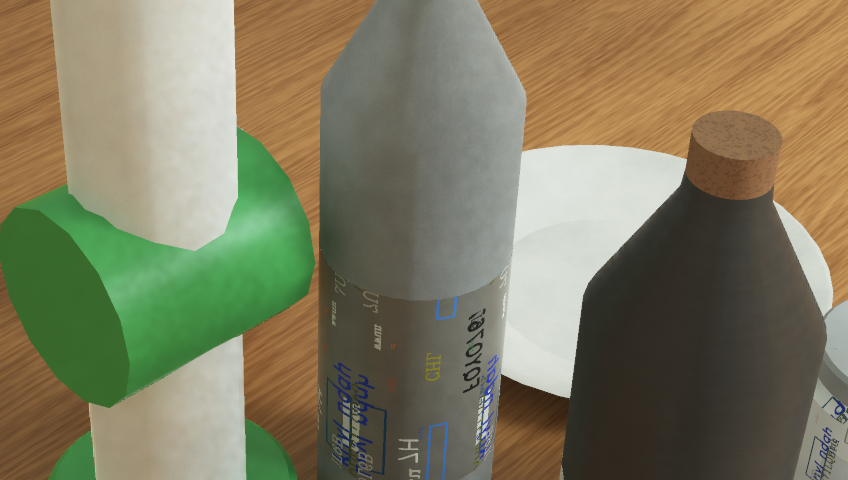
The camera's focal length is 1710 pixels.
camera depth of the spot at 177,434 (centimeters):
75
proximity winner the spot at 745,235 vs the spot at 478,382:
spot at 745,235
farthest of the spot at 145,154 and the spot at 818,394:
spot at 818,394
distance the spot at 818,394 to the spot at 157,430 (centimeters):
29
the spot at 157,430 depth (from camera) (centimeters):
74
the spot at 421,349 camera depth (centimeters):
76
